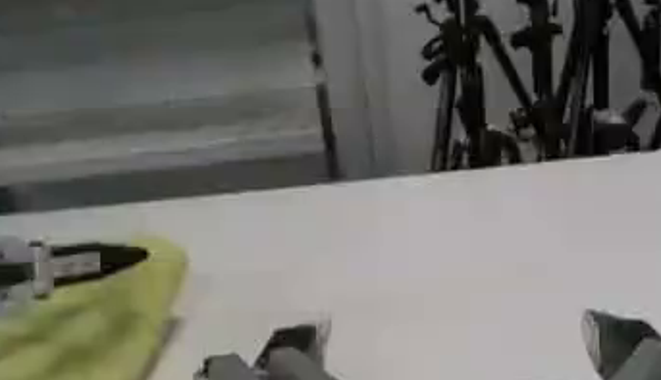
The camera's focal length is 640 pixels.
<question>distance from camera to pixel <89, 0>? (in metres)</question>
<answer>1.553 m</answer>
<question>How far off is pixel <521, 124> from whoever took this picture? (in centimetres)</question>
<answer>121.2 cm</answer>
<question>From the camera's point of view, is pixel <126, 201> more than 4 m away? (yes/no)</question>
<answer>no</answer>
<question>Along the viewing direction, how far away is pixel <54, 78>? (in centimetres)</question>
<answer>162.4 cm</answer>
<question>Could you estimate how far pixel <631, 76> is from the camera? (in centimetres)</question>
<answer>129.2 cm</answer>
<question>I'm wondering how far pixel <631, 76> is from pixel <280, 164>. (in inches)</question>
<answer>32.3 in</answer>
